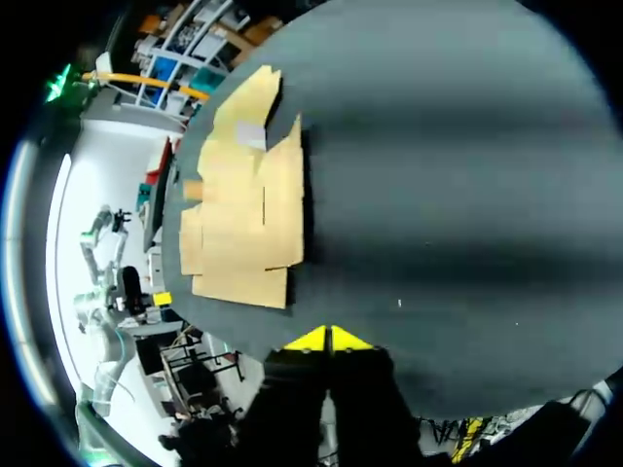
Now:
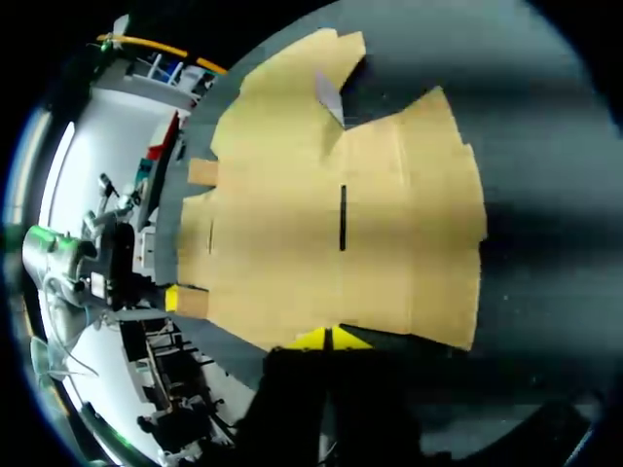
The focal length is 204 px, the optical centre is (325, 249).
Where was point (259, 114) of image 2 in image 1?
[224, 146]
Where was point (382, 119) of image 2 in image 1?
[280, 142]
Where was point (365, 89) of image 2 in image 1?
[276, 121]
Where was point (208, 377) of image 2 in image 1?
[225, 386]
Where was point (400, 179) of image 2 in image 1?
[285, 179]
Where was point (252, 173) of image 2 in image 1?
[222, 190]
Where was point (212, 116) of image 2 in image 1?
[195, 147]
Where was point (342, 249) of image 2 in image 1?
[261, 226]
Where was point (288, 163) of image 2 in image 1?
[238, 181]
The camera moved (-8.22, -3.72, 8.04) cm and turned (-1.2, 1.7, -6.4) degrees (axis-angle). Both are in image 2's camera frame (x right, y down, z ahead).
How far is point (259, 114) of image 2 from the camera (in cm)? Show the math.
Match in image 1: (224, 146)
Lens distortion: too large to triangulate
Estimated depth ≈ 20.2 cm
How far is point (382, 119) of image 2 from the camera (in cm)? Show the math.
Match in image 1: (280, 142)
Lens distortion: too large to triangulate
Estimated depth ≈ 11.9 cm
